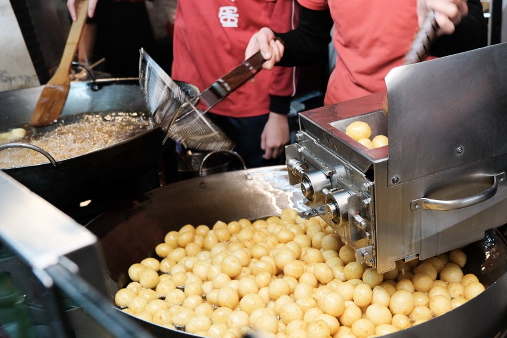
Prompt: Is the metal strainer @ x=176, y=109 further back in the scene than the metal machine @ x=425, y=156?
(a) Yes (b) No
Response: (a)

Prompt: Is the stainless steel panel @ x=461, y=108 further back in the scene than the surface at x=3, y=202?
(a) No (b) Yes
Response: (b)

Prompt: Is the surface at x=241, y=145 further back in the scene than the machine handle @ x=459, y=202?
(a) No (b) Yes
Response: (b)

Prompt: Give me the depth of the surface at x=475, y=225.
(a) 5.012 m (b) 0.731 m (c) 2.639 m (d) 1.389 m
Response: (d)

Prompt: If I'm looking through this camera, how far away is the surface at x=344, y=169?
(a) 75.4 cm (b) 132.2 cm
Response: (b)

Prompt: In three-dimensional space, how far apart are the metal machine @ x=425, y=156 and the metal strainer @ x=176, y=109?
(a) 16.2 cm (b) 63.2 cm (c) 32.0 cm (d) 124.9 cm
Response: (b)

